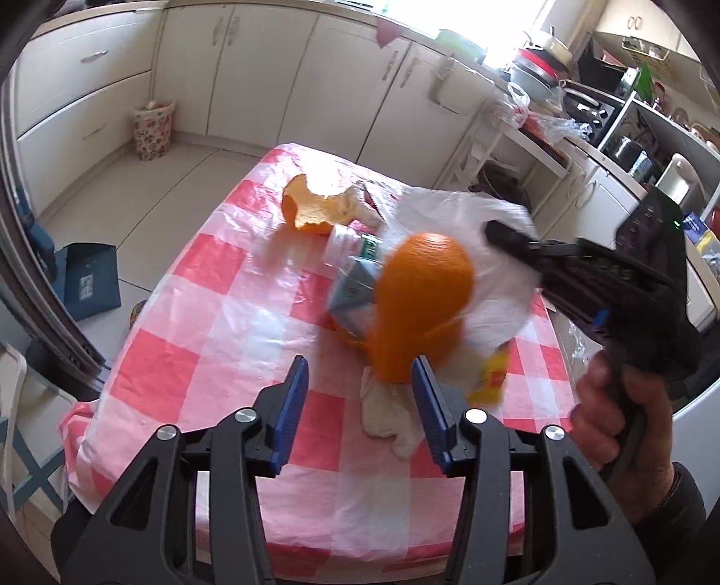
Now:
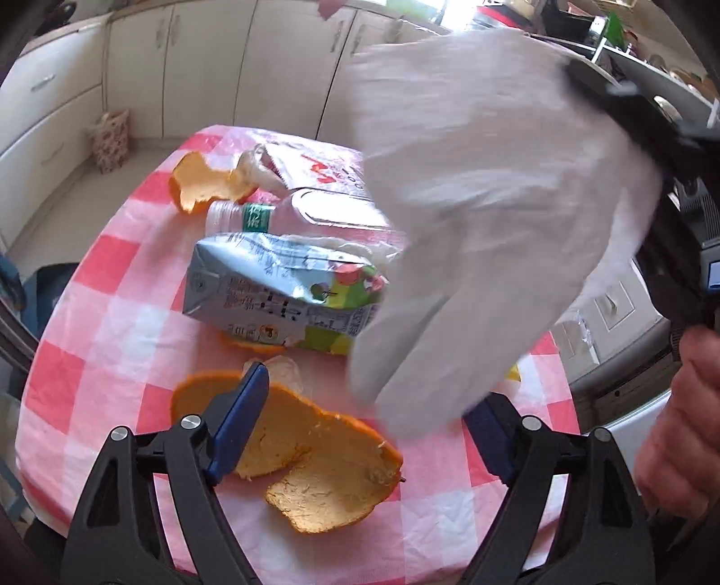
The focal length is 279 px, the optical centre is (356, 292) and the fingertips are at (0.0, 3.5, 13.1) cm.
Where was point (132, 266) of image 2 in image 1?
[242, 270]
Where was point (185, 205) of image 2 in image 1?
[297, 223]
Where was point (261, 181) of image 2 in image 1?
[363, 215]
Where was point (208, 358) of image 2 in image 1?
[329, 362]
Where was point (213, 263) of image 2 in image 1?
[365, 276]
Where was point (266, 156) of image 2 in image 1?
[367, 194]
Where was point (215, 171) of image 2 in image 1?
[313, 194]
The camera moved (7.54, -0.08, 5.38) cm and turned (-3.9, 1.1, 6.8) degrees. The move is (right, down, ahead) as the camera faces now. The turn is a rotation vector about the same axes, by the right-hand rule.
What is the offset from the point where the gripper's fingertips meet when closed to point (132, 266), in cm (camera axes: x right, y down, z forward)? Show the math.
In image 1: (242, 270)
Lens distortion: too large to triangulate
Depth by eye ≈ 17.0 cm
Right of the camera ≈ -18.1 cm
Down from the camera ≈ -2.1 cm
Offset = (right, down, depth) - fingertips = (-18.1, -2.1, 17.0) - (0.0, 3.5, 13.1) = (-18.1, -5.6, 3.9) cm
Is that point where the fingertips would close? no
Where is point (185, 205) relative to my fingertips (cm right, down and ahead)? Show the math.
In image 1: (297, 223)
Lens distortion: too large to triangulate
Depth by eye ≈ 19.4 cm
Right of the camera ≈ -14.5 cm
Down from the camera ≈ -7.3 cm
Offset = (right, down, depth) - fingertips = (-14.5, -7.3, 19.4) - (0.0, 3.5, 13.1) = (-14.5, -10.8, 6.3) cm
Is that point where the fingertips would close? no
